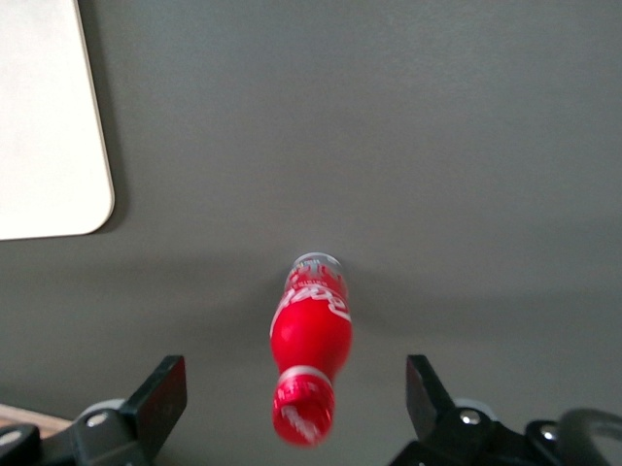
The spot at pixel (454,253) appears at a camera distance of 32.2 cm.
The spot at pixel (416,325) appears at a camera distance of 33.5 cm.
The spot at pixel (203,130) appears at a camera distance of 30.2 cm.
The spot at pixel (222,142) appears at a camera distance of 30.4 cm.
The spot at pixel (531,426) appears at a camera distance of 9.1 cm.
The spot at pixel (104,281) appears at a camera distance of 33.0 cm.
